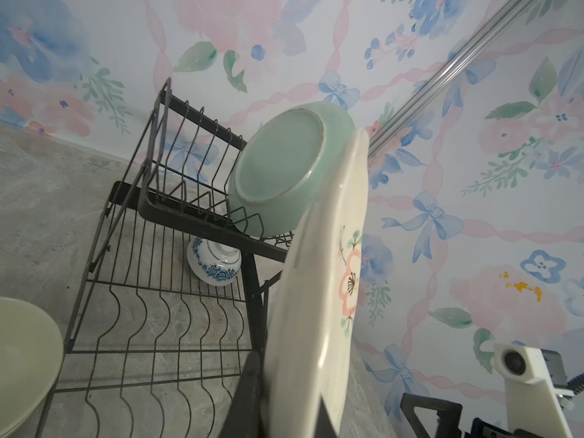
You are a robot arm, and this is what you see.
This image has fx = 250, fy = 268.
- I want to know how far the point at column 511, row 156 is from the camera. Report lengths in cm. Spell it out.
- Sixty-two centimetres.
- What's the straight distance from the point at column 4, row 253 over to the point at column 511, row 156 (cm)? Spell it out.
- Ninety-six centimetres.
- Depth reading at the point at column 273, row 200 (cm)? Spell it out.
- Twenty-eight centimetres.
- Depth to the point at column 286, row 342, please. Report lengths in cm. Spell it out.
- Seven centimetres.
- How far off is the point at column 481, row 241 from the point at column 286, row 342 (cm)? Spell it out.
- Seventy-two centimetres.
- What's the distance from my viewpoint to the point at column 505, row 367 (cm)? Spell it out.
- Twenty-seven centimetres.
